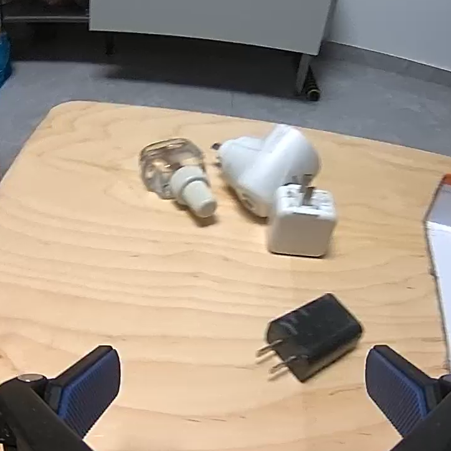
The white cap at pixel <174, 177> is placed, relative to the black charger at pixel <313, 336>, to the left in this shot.
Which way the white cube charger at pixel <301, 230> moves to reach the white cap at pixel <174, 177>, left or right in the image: left.
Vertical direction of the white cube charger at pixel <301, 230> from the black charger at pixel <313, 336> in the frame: up
